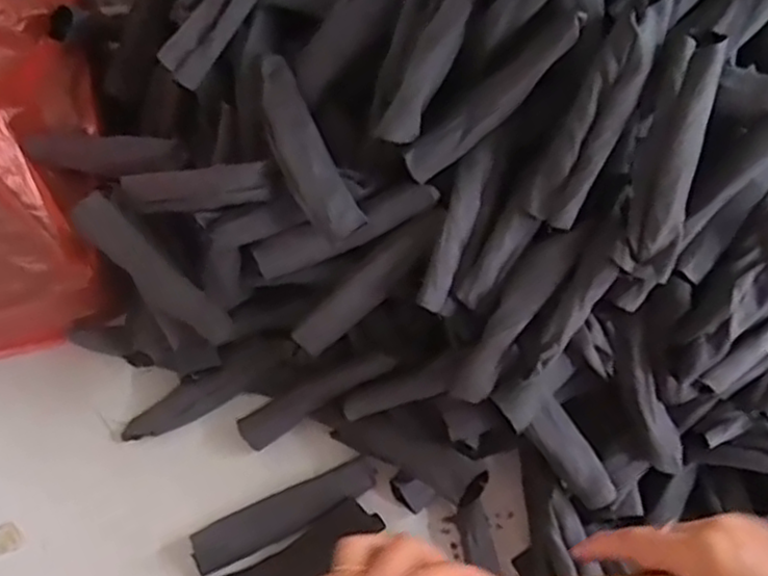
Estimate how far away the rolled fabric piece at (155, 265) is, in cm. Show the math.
Opposite edges: (79, 202), (223, 342)
Physical span ≈ 15.5 cm
Apparent span = sqrt((223 - 79)^2 + (342 - 202)^2) = 201 px
Focal length ≈ 730 px
Depth = focal length * physical span / apparent span = 730 * 15.5 / 201 = 56.3 cm
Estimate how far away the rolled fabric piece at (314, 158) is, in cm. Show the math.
Opposite edges: (261, 62), (348, 234)
Physical span ≈ 13.7 cm
Apparent span = sqrt((348 - 261)^2 + (234 - 62)^2) = 193 px
Depth = focal length * physical span / apparent span = 730 * 13.7 / 193 = 51.8 cm
